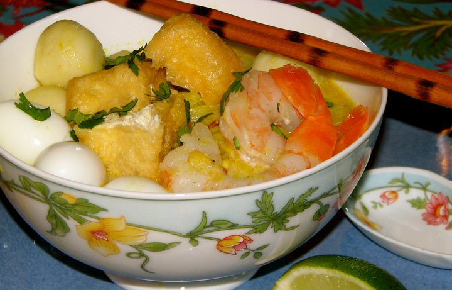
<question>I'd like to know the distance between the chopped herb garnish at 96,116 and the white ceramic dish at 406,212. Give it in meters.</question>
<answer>0.149 m.</answer>
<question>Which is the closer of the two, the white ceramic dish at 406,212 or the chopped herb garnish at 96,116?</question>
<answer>The chopped herb garnish.</answer>
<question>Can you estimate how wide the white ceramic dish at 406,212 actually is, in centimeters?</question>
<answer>5.0 cm.</answer>
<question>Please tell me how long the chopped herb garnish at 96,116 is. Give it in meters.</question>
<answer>0.027 m.</answer>
